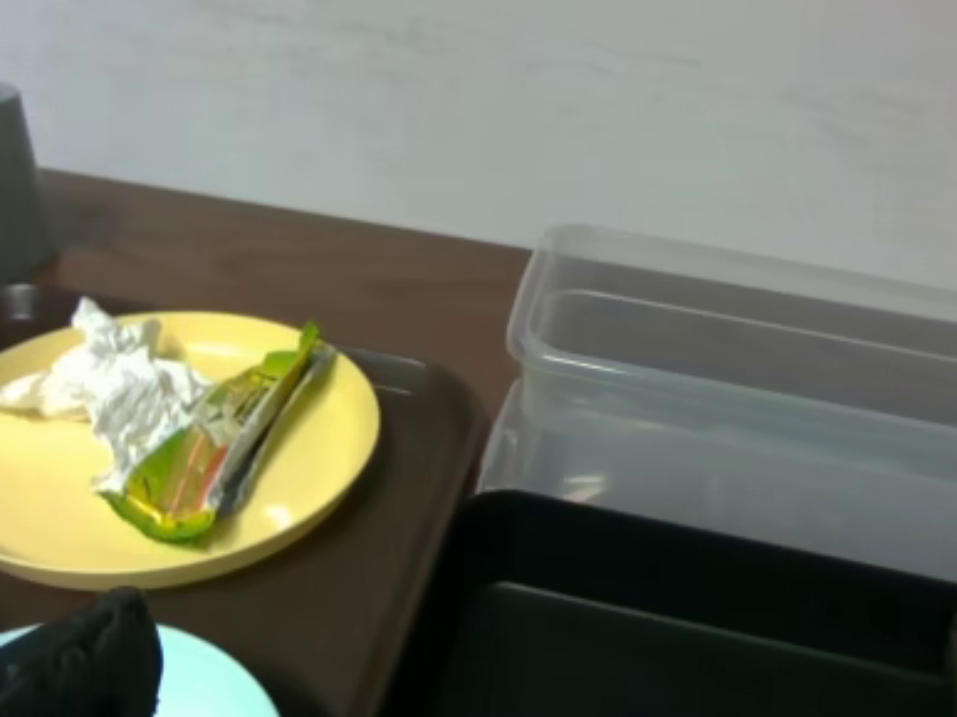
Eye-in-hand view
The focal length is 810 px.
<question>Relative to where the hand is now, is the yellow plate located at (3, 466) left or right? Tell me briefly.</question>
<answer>Looks like left.</answer>
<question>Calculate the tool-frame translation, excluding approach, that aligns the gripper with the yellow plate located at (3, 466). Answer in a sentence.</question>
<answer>In gripper coordinates, pointing the fingers straight at the yellow plate located at (3, 466) calls for a shift of 22.3 centimetres left and 10.5 centimetres down.</answer>
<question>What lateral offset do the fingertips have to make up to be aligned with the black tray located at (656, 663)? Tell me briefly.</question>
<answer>Something like 4.4 centimetres right.</answer>
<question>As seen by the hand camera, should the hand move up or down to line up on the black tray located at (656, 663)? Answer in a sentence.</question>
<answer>It has to go down to point at the black tray located at (656, 663).</answer>
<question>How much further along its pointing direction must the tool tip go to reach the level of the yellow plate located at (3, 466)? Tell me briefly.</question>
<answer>Roughly 20.9 centimetres ahead of the tips.</answer>
